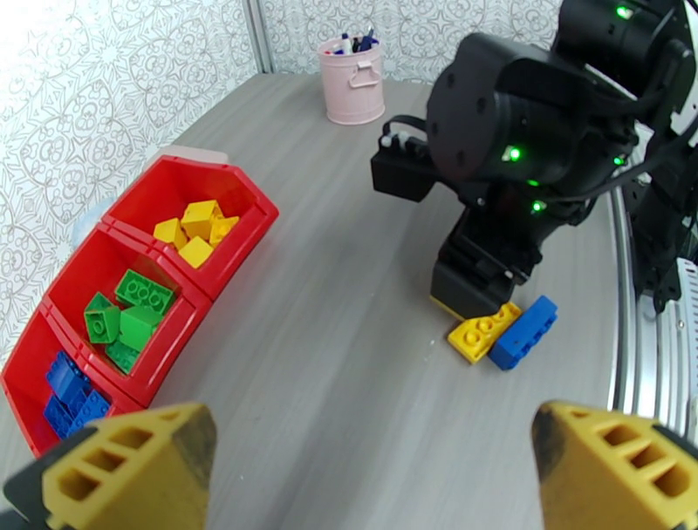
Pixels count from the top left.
Relative to the blue brick at (x=527, y=332), the red tray at (x=173, y=183) is, in the camera's directions, 38 cm left, 15 cm up and 15 cm forward.
In the frame, the blue brick at (x=527, y=332) relative to the small green plastic brick at (x=139, y=321) is on the right.
the small green plastic brick at (x=139, y=321) is the destination; in depth from the camera, the red tray at (x=173, y=183) goes closer
Looking at the image, the small green plastic brick at (x=139, y=321) is positioned relative to the red tray at (x=173, y=183) in this vertical direction: down.
